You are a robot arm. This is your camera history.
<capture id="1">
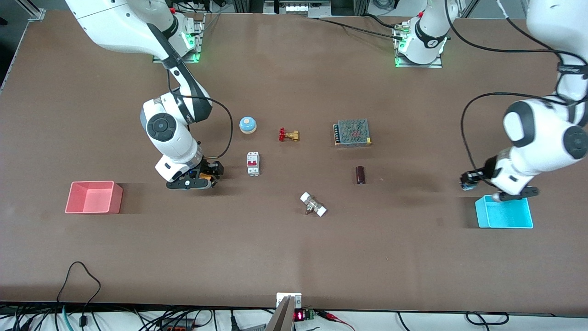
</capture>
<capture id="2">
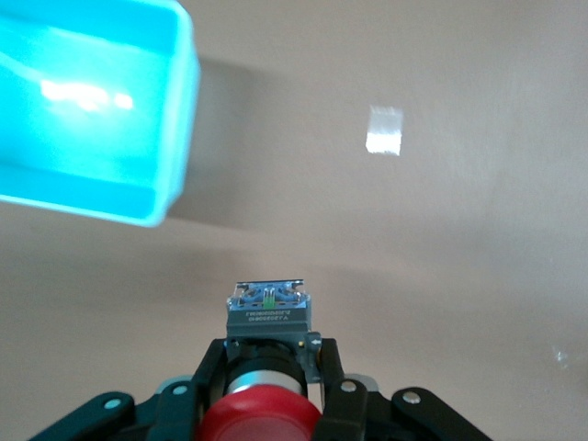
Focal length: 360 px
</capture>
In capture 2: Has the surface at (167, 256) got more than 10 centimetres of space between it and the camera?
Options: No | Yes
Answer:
Yes
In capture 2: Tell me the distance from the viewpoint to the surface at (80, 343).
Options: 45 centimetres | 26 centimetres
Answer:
26 centimetres
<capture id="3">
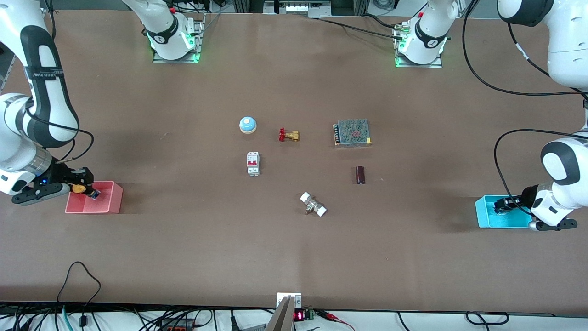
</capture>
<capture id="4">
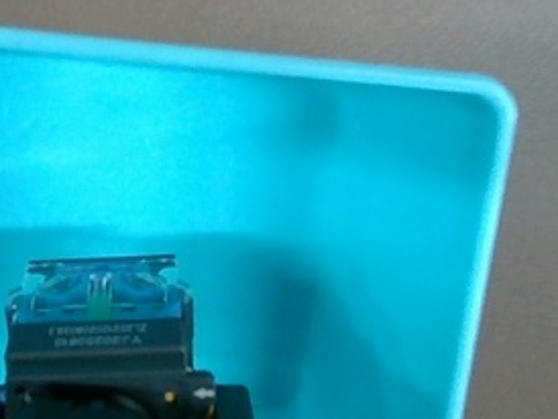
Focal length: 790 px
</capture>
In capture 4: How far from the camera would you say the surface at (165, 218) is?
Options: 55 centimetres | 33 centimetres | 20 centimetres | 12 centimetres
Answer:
20 centimetres
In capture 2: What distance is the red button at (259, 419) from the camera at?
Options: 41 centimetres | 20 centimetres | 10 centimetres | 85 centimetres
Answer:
10 centimetres
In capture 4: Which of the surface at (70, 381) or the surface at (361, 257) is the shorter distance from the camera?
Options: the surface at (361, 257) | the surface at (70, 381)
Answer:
the surface at (70, 381)
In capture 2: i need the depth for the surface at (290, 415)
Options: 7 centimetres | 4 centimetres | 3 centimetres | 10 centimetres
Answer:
10 centimetres
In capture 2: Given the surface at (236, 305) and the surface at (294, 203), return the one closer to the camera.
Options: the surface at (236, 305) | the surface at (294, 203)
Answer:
the surface at (236, 305)
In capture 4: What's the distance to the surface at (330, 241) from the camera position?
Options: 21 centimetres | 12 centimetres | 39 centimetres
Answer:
21 centimetres
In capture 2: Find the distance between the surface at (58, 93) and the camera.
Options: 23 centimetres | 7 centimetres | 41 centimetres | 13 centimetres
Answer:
23 centimetres
